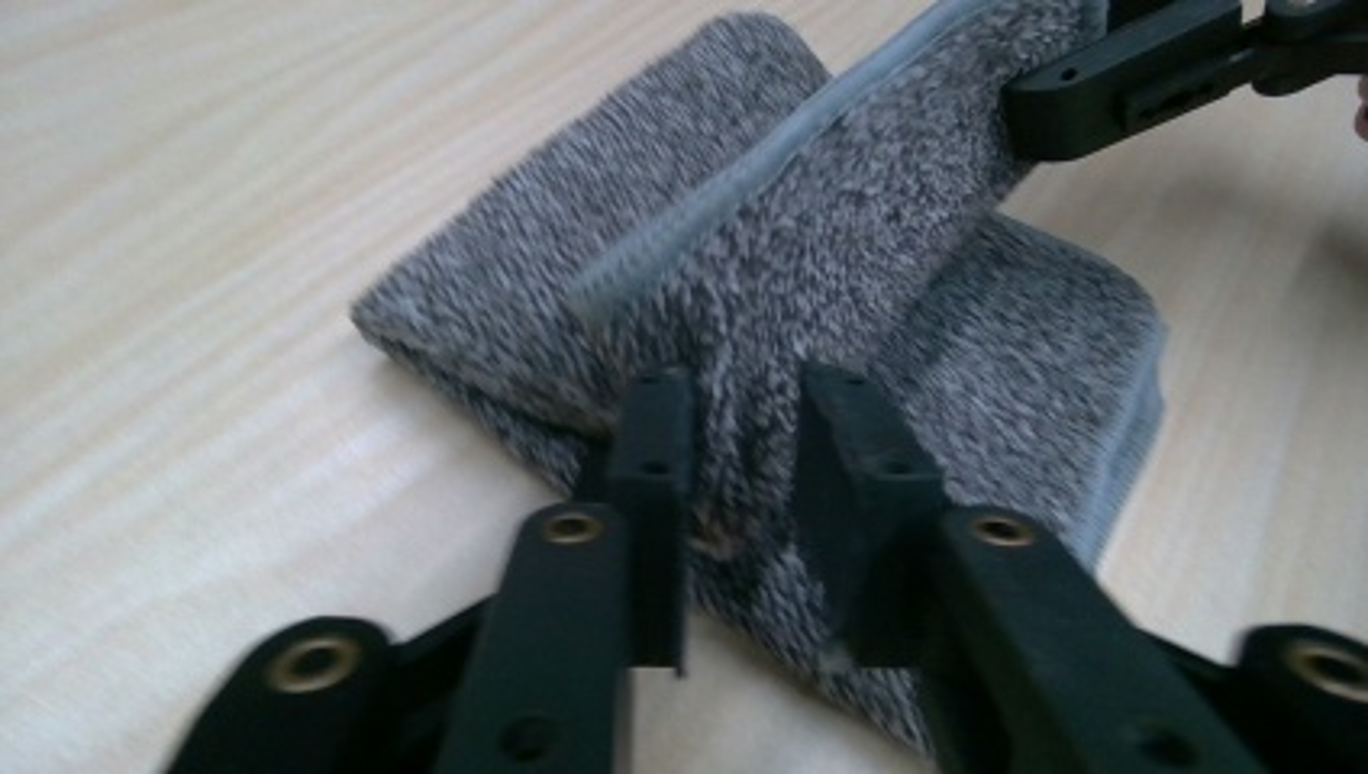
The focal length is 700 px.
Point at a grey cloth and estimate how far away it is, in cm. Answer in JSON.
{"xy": [746, 230], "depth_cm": 12.0}
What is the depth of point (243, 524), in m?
0.127
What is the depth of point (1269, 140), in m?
0.255
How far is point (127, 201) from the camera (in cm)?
16.2
